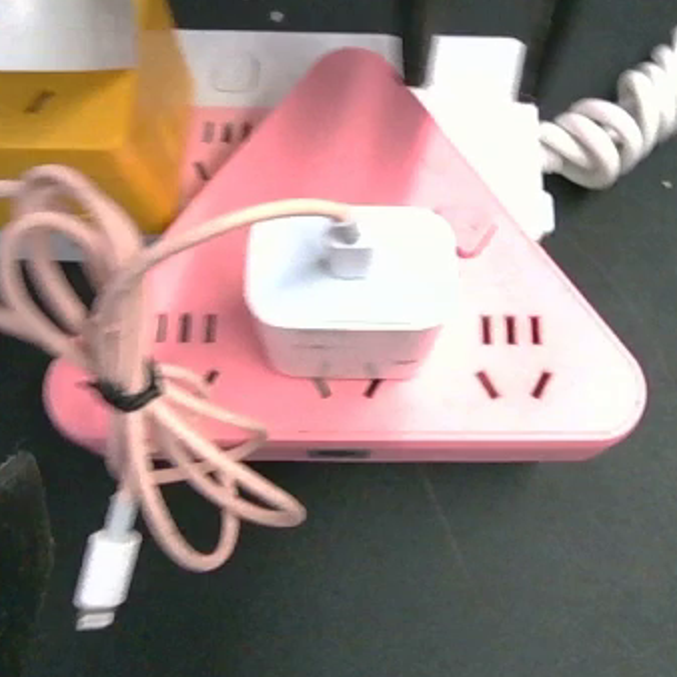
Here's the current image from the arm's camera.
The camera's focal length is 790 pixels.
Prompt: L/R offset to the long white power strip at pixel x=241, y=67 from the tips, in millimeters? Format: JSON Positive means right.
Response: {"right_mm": -48}

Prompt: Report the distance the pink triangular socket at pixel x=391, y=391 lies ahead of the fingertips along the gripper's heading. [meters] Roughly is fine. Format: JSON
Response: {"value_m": 0.09}

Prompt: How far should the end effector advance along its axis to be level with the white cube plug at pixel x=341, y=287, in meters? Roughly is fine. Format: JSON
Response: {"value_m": 0.07}

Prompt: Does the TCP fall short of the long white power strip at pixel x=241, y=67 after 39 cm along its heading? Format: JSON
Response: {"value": false}

